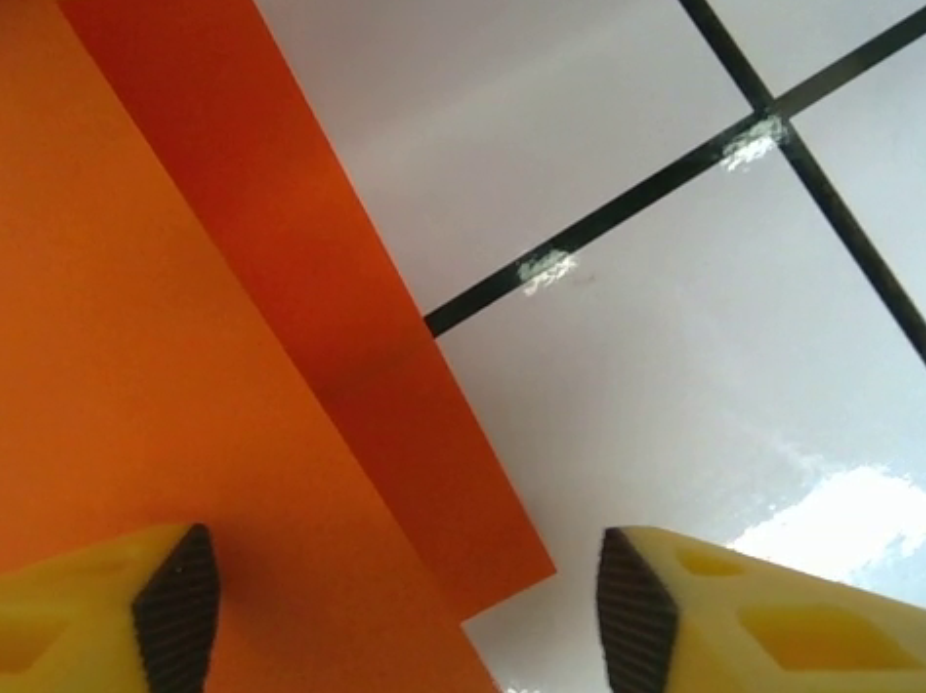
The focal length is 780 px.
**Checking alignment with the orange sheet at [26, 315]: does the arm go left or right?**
left

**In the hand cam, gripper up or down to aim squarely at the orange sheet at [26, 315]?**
up

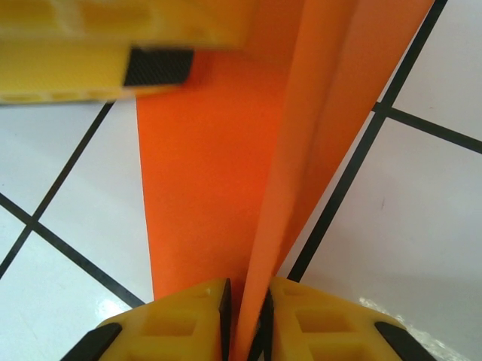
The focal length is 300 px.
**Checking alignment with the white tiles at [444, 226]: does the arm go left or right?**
right

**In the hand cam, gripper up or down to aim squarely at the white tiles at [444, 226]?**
up

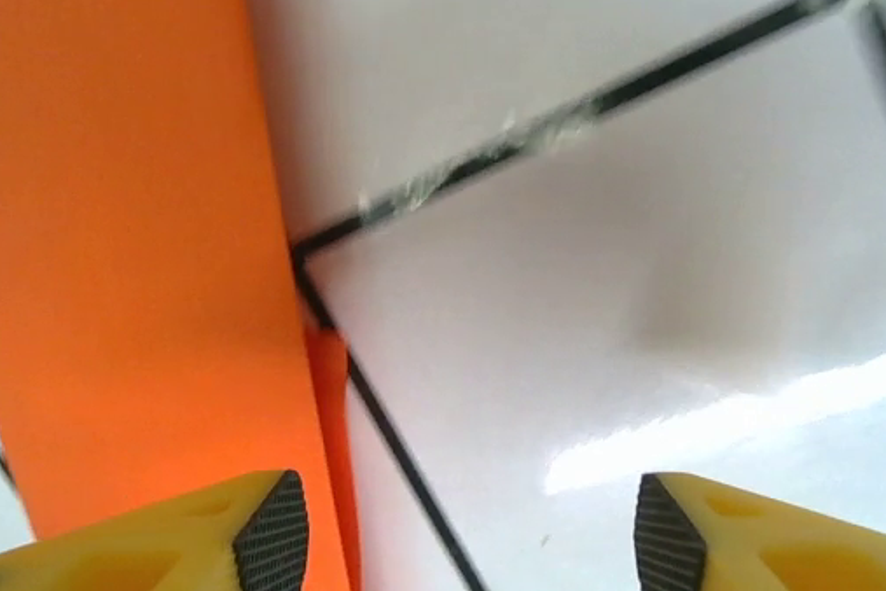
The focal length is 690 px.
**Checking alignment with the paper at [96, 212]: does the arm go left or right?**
left

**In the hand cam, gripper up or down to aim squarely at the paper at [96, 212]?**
up

